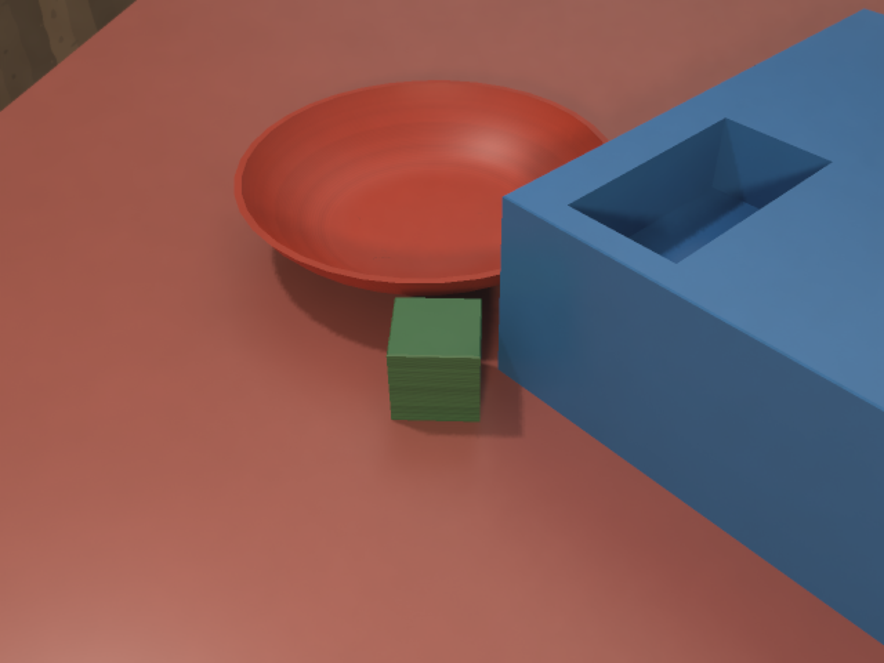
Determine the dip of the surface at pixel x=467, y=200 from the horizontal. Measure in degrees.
about 0 deg
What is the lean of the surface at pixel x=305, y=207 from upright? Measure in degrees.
about 58 deg
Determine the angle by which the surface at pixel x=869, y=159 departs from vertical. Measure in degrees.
about 90 deg
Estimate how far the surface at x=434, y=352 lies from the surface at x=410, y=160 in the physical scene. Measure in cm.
about 16.3 centimeters
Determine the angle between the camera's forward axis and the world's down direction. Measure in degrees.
about 49 deg
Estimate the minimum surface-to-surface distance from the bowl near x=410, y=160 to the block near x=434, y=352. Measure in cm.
about 0.6 centimeters
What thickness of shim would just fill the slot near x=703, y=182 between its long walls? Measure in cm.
about 4.1 centimeters
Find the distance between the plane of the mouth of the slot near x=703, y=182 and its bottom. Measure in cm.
about 2.8 centimeters
